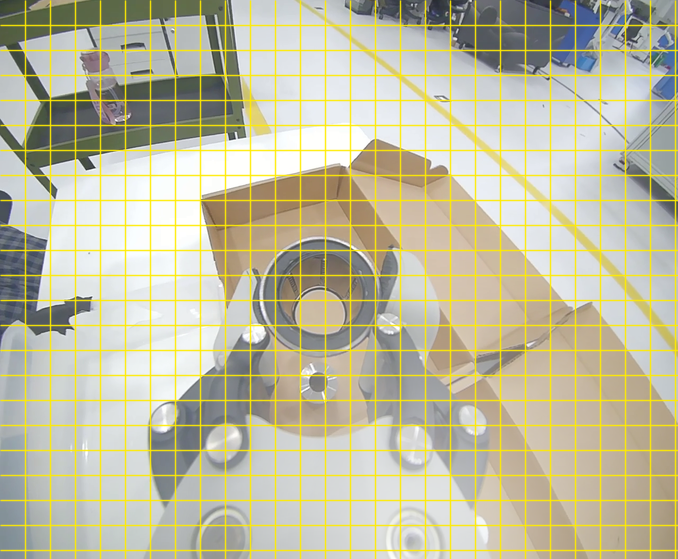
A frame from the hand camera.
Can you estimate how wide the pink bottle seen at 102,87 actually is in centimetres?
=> 9.7 cm
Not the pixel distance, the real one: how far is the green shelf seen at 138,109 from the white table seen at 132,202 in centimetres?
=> 75.7 cm
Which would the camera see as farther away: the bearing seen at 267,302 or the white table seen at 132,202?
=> the white table
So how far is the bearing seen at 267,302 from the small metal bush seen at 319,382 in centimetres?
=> 16.9 cm
